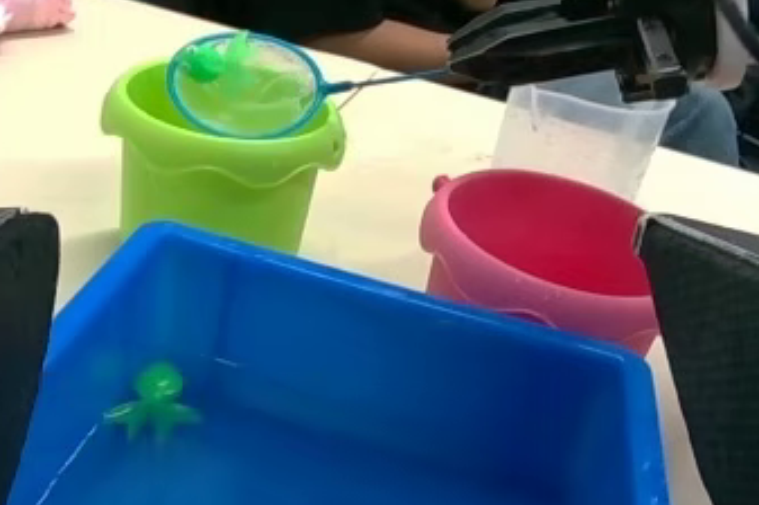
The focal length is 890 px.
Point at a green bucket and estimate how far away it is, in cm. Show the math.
Location: (244, 190)
Edge pixels: (121, 147), (337, 168)
Size in pixels = √((337 − 121)² + (168 − 147)²) = 217 px
True size ≈ 9.6 cm
Distance = focal length × true size / size in pixels = 890 × 9.6 / 217 = 39.4 cm
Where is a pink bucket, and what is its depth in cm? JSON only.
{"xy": [543, 224], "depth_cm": 37.0}
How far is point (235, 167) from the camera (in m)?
0.377
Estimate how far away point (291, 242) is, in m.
0.423
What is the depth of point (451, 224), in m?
0.344
